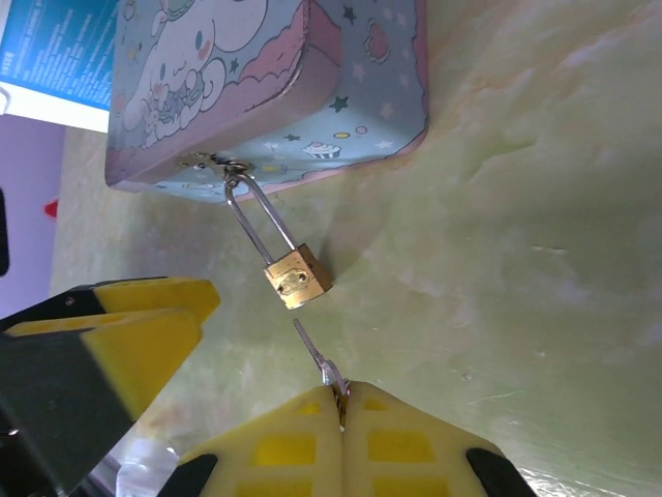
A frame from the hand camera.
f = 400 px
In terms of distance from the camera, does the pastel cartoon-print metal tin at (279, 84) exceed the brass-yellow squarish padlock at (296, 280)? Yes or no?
No

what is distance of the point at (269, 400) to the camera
22.8 centimeters or so.

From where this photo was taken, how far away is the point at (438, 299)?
That's 16.2 centimeters.

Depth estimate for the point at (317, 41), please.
12.1 centimeters or so.

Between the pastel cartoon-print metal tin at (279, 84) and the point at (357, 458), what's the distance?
I'd say 10.6 centimeters.

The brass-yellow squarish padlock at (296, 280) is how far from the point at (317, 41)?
Roughly 11.0 centimeters in a straight line.

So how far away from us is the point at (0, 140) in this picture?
Depth: 63.9 centimeters.

